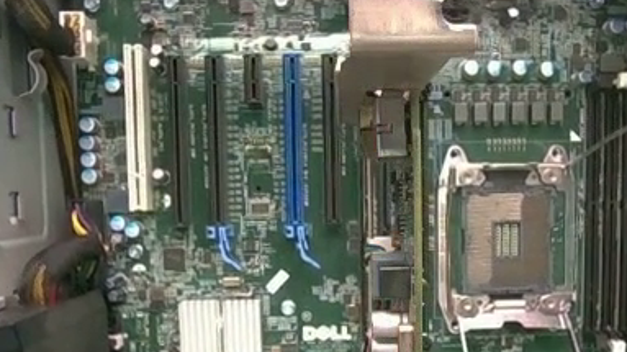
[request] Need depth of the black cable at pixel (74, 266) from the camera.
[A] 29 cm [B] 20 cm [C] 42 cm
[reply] [A] 29 cm
